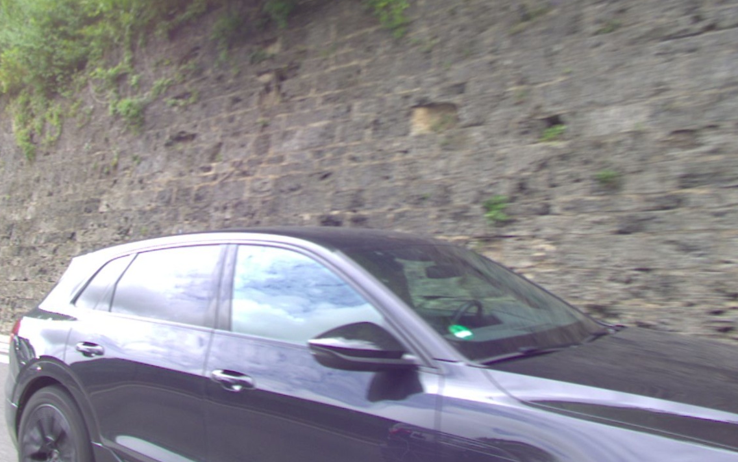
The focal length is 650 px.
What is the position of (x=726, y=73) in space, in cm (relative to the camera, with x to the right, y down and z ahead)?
(271, -118, 549)

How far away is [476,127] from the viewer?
6.57m

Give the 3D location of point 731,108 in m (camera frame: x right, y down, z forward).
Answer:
(2.71, -0.90, 5.41)

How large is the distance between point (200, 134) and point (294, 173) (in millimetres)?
2051

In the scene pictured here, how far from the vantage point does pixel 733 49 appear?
5492 millimetres

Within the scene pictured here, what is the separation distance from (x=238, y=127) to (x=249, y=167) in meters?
0.61

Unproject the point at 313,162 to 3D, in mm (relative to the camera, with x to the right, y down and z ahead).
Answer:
(-663, -782, 7579)

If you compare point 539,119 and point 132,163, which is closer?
point 539,119

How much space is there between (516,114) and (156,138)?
5.60m

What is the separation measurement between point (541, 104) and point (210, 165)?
4375 millimetres

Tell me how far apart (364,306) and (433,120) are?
3.28 metres

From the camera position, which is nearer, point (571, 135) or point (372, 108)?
point (571, 135)

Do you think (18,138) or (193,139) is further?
(18,138)

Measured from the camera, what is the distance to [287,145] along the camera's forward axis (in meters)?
7.92

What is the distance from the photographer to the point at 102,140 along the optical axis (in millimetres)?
10320

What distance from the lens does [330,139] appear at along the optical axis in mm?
7500

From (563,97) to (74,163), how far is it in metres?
8.22

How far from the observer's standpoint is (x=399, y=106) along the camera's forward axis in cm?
710

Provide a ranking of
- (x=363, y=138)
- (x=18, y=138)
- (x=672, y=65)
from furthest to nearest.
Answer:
1. (x=18, y=138)
2. (x=363, y=138)
3. (x=672, y=65)

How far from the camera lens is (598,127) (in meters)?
5.90

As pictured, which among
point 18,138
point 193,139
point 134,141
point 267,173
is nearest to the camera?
point 267,173

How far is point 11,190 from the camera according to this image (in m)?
11.9

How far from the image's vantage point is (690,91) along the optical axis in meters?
5.62
